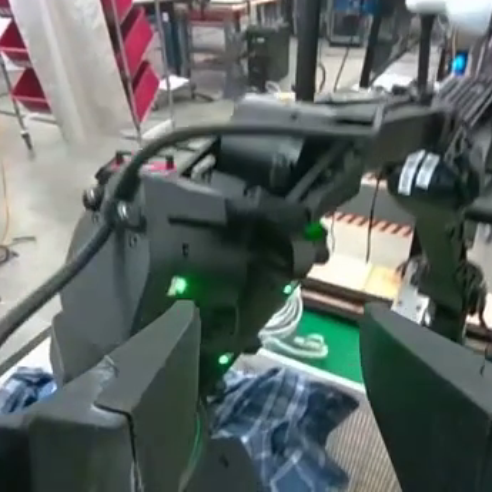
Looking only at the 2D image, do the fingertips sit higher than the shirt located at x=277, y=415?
yes
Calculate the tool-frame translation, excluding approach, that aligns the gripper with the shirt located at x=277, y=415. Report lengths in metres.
0.024 m to the right; 0.230 m down
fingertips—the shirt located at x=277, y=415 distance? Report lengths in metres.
0.329 m
